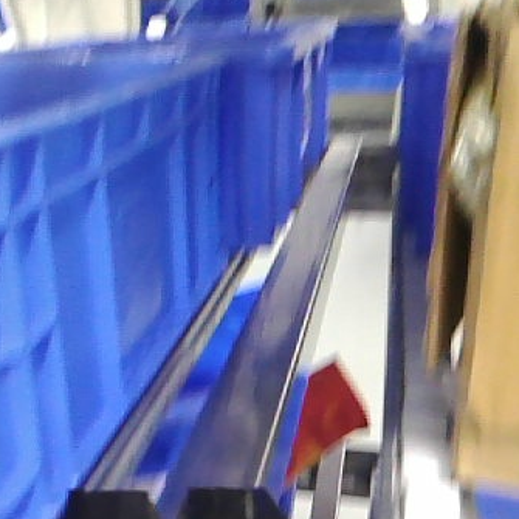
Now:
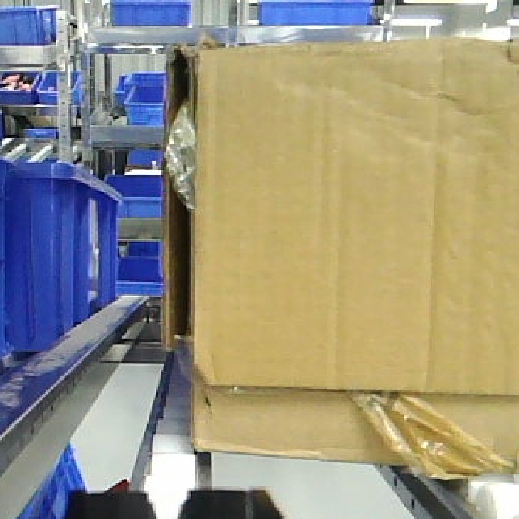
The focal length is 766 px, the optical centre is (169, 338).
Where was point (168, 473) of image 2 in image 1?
[424, 518]
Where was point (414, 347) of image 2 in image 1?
out of view
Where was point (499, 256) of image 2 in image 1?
out of view
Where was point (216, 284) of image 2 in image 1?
[502, 317]
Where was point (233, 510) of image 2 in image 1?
on the gripper
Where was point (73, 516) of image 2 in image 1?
on the gripper
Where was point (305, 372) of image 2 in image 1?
out of view
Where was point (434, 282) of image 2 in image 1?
out of view
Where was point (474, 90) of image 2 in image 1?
out of view
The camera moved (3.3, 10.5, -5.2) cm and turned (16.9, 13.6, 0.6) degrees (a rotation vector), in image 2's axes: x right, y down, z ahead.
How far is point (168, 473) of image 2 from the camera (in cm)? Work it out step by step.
Same point in image 1: (424, 518)
Lens distortion: small
Without the rotation = (424, 518) rotated by (-16.9, -13.6, -0.6) degrees = (254, 764)
Disparity in y = 764 - 473 = 291 px
Pixels from centre = 764 - 338 = 426 px
Depth = (focal length * move down - pixels from centre * move ahead) / disparity = (766 * 10.5 - 426 * (-5.2)) / 291 = (8043 - (-2215.2)) / 291 = 10258.2 / 291 = 35.3 cm
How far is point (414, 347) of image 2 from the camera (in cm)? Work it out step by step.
Same point in image 1: out of view, so can't triangulate
Depth by eye ≈ 34.2 cm
